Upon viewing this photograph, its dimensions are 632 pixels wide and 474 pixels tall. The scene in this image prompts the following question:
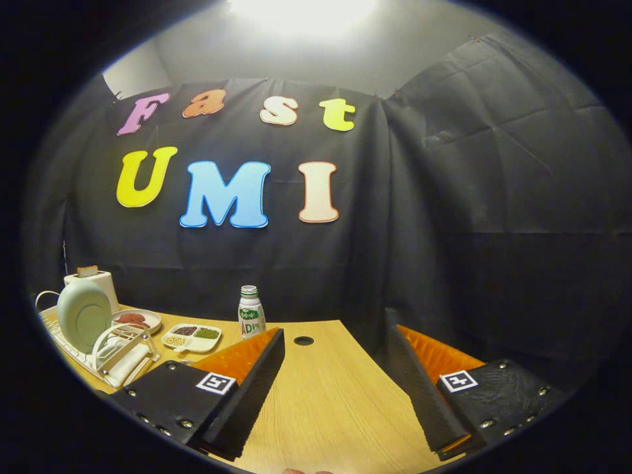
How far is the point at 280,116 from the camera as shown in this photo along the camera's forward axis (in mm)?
903

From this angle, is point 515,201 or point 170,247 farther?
point 170,247

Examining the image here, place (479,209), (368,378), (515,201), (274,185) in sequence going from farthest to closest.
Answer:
(274,185) > (479,209) > (515,201) > (368,378)

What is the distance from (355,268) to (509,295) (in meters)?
0.616

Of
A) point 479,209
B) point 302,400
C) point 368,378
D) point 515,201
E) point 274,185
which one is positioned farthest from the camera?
point 274,185

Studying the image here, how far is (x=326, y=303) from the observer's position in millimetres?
846

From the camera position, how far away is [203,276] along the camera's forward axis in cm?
73.6

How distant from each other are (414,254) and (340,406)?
25.70 inches

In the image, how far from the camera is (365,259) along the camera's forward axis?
2.925ft

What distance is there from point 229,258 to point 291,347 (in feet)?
1.520

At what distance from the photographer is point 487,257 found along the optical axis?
0.458 meters

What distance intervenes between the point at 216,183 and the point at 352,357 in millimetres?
838

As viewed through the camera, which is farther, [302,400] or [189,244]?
[189,244]

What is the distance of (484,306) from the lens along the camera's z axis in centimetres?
43.8

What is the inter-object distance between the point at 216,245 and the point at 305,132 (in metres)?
0.703

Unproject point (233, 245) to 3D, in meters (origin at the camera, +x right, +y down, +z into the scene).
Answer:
(-0.318, 0.036, 0.787)

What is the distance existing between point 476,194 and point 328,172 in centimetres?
62.0

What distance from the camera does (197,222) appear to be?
29.77 inches

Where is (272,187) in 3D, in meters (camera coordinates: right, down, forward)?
(-0.183, -0.234, 0.857)

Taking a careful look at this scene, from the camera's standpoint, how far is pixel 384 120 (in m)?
0.994

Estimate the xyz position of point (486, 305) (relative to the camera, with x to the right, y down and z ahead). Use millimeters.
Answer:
(469, 217, 430)

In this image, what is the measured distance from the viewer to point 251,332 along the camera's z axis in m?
0.417

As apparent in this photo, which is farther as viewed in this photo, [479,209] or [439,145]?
[439,145]
